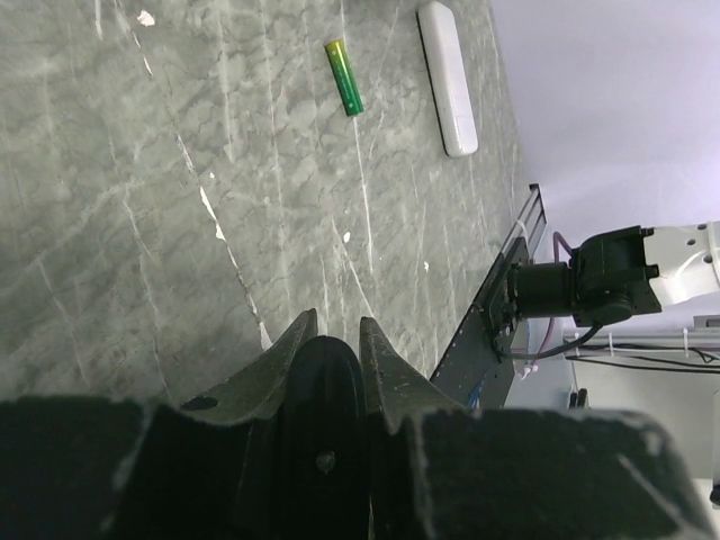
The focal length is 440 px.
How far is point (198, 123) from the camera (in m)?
0.18
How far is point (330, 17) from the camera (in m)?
0.27
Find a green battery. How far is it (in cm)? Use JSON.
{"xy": [335, 47], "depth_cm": 25.8}
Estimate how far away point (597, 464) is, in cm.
3.1
